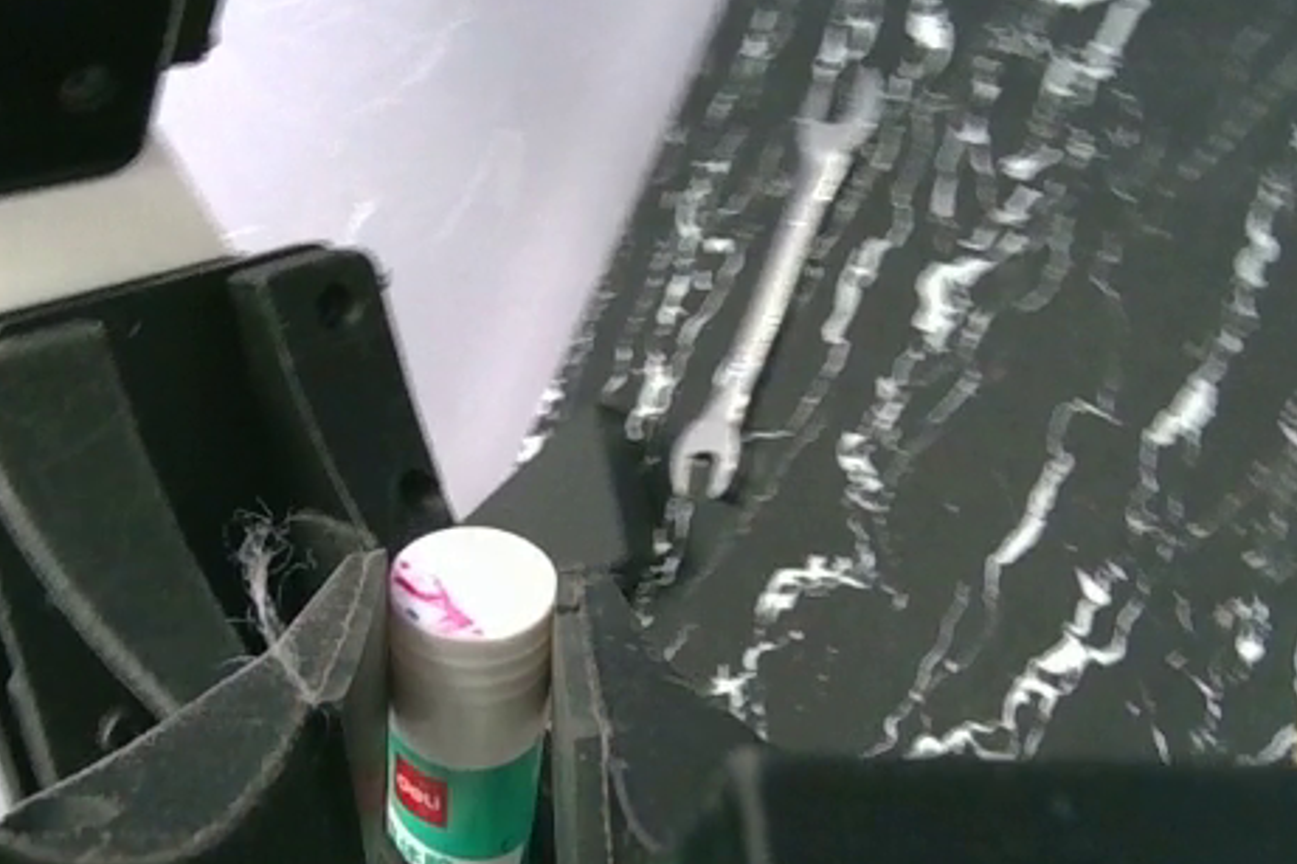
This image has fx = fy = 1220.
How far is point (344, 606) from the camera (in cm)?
12.6
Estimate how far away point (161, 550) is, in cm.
16.8
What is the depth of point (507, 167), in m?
0.748
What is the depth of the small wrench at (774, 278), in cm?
61.0
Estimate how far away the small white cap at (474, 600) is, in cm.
14.0
